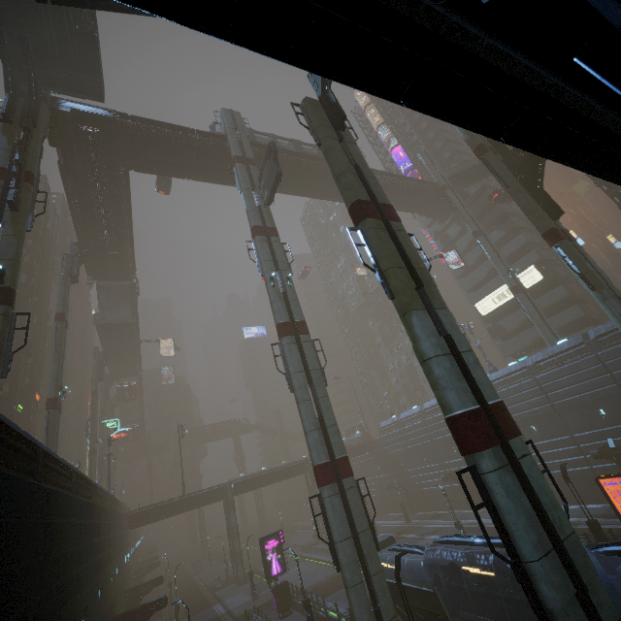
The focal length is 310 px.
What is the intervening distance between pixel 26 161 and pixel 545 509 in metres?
30.9

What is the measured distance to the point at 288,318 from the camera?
21547 mm

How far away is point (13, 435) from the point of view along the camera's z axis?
345 inches

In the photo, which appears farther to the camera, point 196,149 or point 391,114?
point 391,114

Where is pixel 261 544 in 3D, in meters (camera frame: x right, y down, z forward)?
(-4.51, 21.54, 28.55)

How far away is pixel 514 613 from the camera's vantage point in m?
13.8

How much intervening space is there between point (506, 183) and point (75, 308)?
3422 inches

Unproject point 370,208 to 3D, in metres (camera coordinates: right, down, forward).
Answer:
(2.52, -4.32, 13.09)

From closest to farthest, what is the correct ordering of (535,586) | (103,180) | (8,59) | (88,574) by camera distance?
1. (535,586)
2. (88,574)
3. (8,59)
4. (103,180)

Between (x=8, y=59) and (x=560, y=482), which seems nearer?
(x=8, y=59)

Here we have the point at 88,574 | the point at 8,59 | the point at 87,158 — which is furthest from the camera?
the point at 87,158

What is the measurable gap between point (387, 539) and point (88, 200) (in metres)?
41.5

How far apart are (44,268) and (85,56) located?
36650 millimetres

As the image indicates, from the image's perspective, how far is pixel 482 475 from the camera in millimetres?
8531

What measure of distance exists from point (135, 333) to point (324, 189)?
1550 inches

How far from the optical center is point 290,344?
2048cm

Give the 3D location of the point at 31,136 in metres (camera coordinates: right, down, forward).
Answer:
(-18.84, -11.76, 20.97)

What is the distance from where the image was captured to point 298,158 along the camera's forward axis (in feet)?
119

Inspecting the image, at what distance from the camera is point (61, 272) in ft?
113

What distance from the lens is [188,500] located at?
1652 inches

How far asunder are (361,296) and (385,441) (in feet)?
115

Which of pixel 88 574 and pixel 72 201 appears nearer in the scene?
pixel 88 574

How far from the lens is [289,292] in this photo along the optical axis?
899 inches
